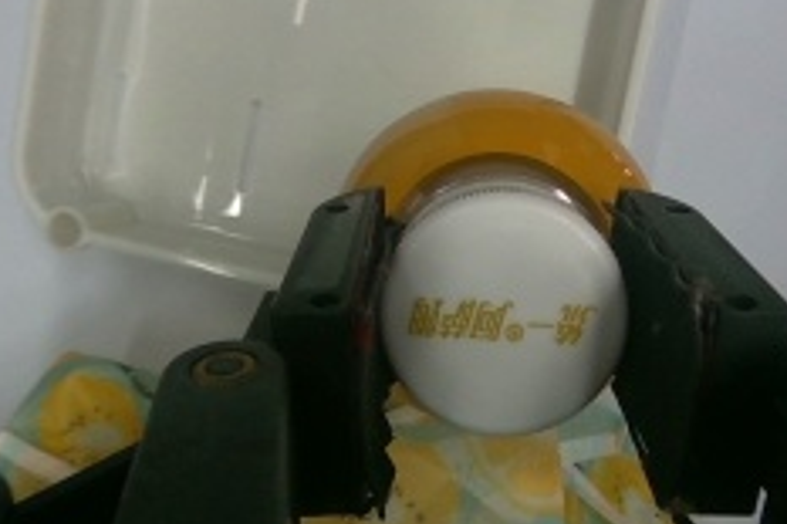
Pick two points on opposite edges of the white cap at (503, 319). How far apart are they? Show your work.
Real size ≈ 3.1 cm
Edges: (503, 187), (503, 431)
Size in the image = 431 - 187 = 244 px
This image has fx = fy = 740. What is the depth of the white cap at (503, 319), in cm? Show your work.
Distance = focal length * real size / size in the image = 740 * 3.1 / 244 = 9.4 cm
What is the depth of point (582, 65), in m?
0.268
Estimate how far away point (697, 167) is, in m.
0.271
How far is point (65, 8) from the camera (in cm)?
26.0
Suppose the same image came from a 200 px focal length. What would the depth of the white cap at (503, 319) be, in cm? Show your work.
Distance = focal length * real size / size in the image = 200 * 3.1 / 244 = 2.5 cm
